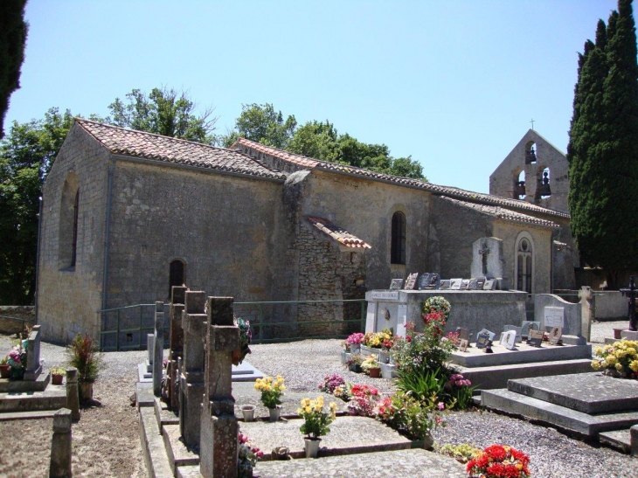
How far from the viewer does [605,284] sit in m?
25.5

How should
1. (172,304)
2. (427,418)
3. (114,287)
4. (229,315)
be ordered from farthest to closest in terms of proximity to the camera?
(114,287)
(172,304)
(427,418)
(229,315)

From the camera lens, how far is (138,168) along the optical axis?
573 inches

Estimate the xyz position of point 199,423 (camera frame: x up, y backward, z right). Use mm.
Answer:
(-1765, -5121, -1142)

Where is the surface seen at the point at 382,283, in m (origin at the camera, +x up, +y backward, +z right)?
(-1.55, -18.62, 2.21)

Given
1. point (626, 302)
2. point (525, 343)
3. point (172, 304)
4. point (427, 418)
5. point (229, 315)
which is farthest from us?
point (626, 302)

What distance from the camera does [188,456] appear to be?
15.6 ft

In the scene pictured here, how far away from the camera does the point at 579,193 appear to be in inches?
977

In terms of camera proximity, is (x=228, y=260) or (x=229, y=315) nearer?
(x=229, y=315)

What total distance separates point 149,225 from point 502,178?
22.7 metres

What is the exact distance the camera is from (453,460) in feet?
16.2

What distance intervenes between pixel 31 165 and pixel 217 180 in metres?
17.0

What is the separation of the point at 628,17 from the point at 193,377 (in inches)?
1046

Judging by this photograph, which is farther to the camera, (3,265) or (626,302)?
(3,265)

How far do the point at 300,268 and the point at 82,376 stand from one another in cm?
905

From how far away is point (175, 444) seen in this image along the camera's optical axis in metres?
5.09

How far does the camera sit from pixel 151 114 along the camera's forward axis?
3434 cm

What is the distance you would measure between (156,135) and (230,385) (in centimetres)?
1453

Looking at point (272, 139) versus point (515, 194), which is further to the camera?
point (272, 139)

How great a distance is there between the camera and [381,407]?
6039mm

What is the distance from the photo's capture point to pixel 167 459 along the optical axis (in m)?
5.10

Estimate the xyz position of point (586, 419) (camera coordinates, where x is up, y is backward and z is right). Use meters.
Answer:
(-2.12, -6.28, 3.14)

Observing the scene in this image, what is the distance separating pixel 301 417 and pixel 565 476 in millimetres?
2766
